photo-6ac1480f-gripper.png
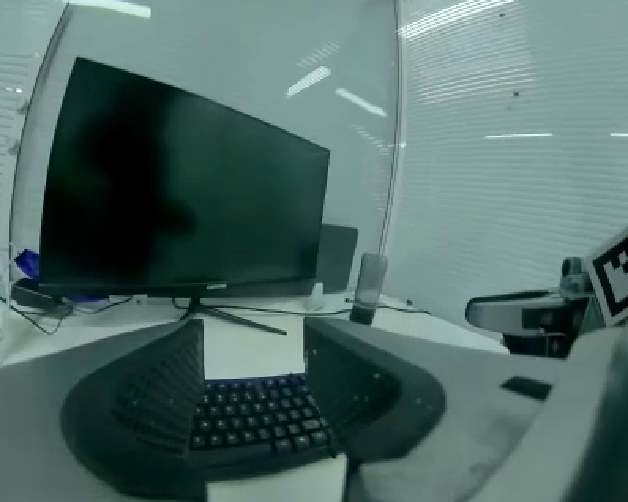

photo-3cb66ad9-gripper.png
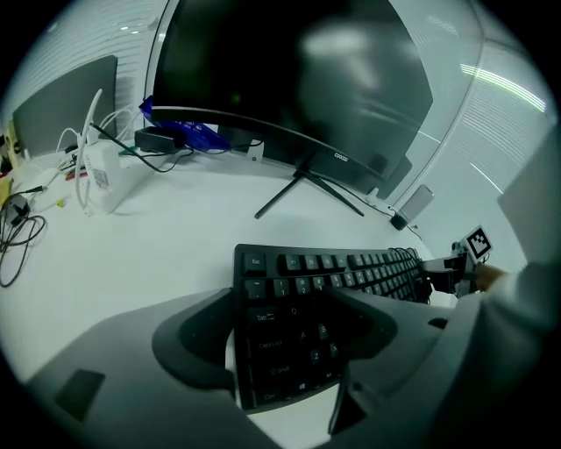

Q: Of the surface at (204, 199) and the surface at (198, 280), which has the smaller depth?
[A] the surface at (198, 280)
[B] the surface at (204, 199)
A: A
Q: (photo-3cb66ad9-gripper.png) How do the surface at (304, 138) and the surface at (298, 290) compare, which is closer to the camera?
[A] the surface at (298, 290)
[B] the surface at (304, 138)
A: A
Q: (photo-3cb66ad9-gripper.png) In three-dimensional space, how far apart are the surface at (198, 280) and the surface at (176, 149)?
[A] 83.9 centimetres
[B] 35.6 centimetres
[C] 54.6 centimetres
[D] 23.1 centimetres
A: D
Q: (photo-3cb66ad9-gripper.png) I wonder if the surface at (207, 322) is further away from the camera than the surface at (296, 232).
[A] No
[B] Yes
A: A
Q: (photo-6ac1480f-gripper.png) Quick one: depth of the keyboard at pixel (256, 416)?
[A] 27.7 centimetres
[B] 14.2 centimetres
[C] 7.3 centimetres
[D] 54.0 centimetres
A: A
